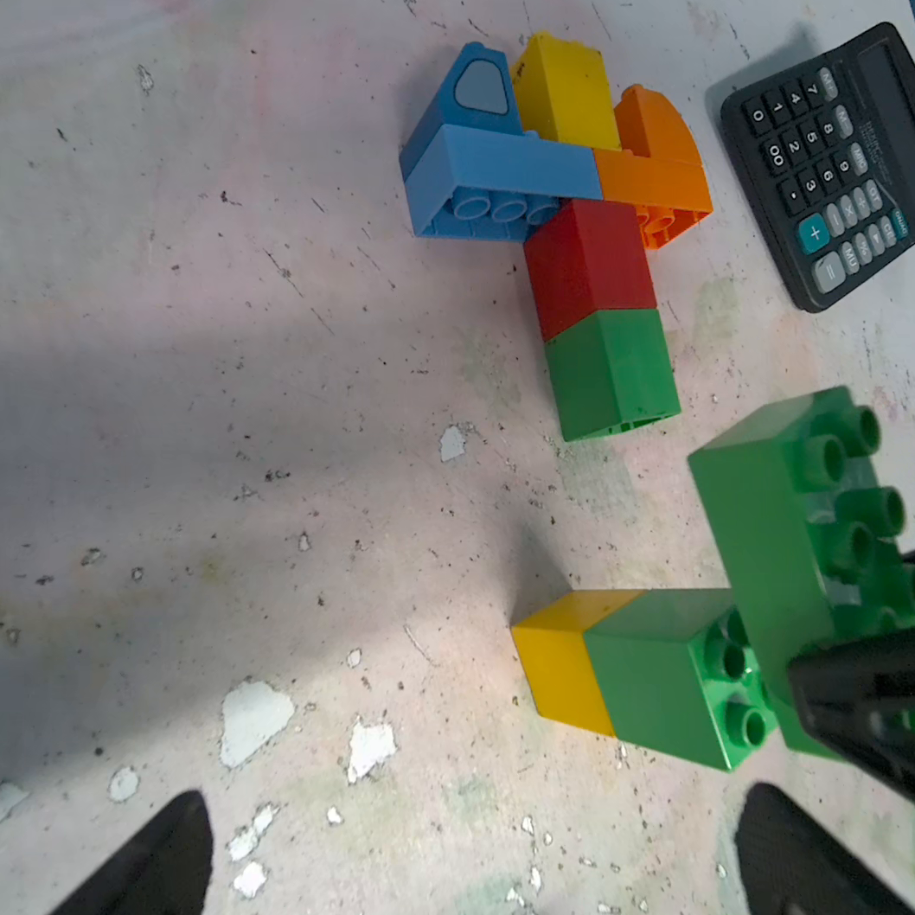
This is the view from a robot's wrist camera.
Suppose one were moved onto the camera's line of sight to the other, both keeping their distances. Which of the calculator @ [837, 144] or the long green brick @ [607, 357] would be blocked? Answer in JSON.
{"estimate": "the calculator"}

If the calculator @ [837, 144]'s image x-coordinate (increasing rightward) were mistakenly reported using the long green brick @ [607, 357]'s, would the value be too small or too large? Answer in JSON.
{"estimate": "too small"}

After img = np.flipud(img), which side of the calculator @ [837, 144] is the yellow brick @ [560, 84] on, left or right? Answer in JSON.
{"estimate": "left"}

Treating the image as a 2D array with row 0 at the bottom, is the long green brick @ [607, 357] in a lower-numbered row than the calculator @ [837, 144]? Answer in JSON.
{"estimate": "yes"}

Would a student be correct in claiming the camera is closer to the long green brick @ [607, 357] than to the calculator @ [837, 144]? Answer in JSON.
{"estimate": "yes"}

